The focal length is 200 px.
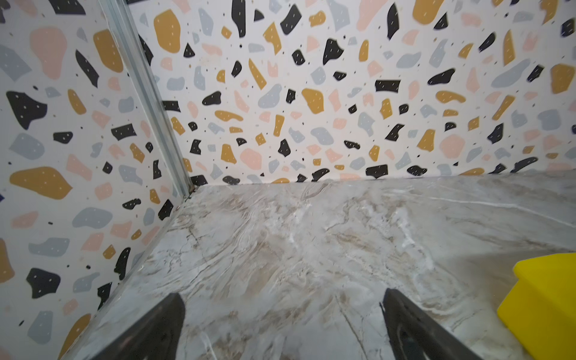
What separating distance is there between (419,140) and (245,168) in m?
0.440

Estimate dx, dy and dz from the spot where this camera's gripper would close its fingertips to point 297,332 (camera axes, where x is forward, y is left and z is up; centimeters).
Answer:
(15.2, -1.6, -11.4)

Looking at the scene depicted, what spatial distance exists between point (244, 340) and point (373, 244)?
235mm

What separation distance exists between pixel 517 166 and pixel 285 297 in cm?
64.6

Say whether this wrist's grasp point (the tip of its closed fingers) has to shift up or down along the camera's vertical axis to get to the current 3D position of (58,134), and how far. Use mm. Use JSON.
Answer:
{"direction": "up", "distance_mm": 124}

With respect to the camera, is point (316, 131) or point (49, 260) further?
point (316, 131)

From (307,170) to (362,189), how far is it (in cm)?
14.7

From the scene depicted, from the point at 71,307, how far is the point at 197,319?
0.209 meters

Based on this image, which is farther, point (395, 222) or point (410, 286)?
point (395, 222)

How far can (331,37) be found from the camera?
39.7 centimetres

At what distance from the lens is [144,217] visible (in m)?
0.448

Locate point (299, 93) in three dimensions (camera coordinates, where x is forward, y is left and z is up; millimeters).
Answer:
(449, -33, 196)

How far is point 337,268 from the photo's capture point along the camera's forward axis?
312 millimetres

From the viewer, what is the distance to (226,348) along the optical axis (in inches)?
9.42

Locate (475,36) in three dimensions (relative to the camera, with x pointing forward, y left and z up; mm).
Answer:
(388, -364, 271)

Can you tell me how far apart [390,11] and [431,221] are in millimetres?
371

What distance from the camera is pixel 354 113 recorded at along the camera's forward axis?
0.466 metres

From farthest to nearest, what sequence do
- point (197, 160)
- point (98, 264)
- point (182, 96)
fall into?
point (197, 160) > point (182, 96) > point (98, 264)

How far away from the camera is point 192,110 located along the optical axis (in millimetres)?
477

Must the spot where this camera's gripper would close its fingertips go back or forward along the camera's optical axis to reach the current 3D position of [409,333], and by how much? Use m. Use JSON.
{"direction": "back", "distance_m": 0.020}

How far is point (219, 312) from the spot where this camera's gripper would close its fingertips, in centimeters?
22.7

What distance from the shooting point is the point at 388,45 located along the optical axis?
0.400 metres

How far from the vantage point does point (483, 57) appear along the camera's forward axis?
0.403 metres

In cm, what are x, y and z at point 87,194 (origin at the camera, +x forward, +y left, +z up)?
(33.3, 32.6, -1.0)

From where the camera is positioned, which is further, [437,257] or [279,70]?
[279,70]

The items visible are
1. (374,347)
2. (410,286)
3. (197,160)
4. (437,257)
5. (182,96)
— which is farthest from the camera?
(197,160)

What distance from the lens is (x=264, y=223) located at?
1.345ft
